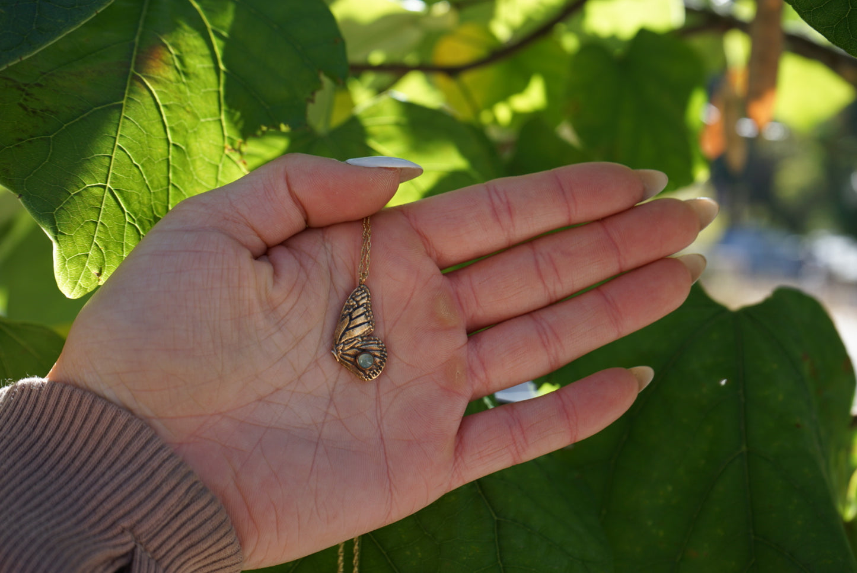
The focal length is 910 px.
Question: How far is the necklace at column 359, row 323 from where the picture was taken?
a) 0.256 meters
b) 0.387 meters
Answer: a) 0.256 meters

